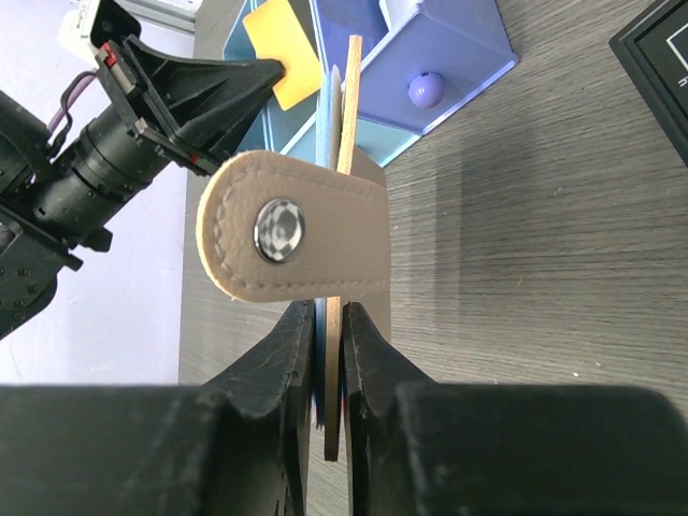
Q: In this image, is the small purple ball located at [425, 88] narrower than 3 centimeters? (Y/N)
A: Y
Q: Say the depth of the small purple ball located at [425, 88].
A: around 24.4 centimeters
